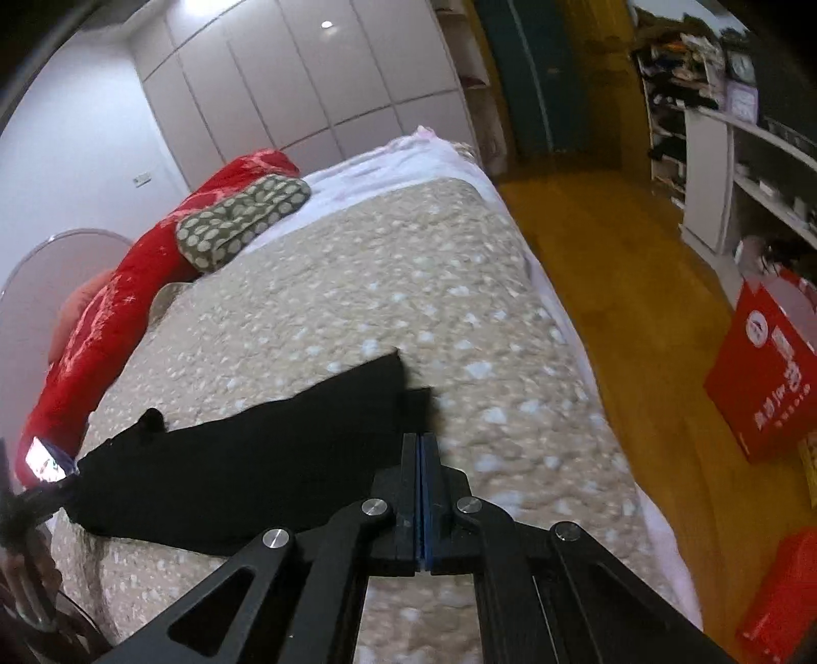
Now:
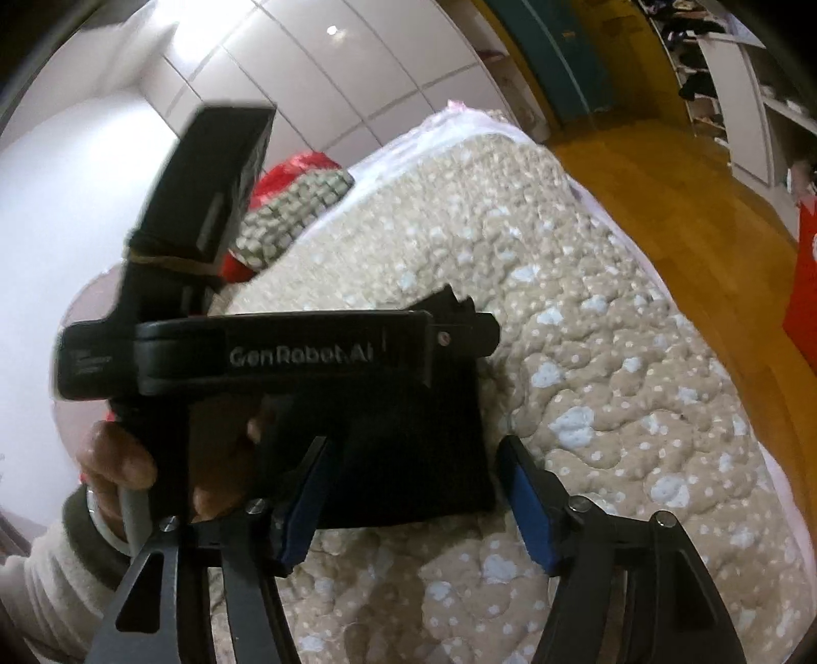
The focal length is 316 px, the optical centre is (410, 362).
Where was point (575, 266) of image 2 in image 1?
[519, 366]
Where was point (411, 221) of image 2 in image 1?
[372, 274]
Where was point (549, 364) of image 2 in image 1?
[490, 455]
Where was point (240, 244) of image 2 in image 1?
[190, 242]
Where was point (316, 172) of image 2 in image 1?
[276, 177]
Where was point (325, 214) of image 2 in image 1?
[278, 225]
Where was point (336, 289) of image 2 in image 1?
[294, 330]
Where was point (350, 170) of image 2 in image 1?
[309, 179]
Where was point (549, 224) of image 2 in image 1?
[503, 314]
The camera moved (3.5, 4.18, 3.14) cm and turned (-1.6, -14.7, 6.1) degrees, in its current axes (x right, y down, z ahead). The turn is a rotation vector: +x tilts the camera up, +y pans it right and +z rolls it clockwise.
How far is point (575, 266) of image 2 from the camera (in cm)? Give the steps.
In image 1: (519, 366)
Lens distortion: too large to triangulate
Depth ≈ 16.0 cm
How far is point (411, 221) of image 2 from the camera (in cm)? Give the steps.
In image 1: (372, 274)
Lens distortion: too large to triangulate
Depth ≈ 32.0 cm
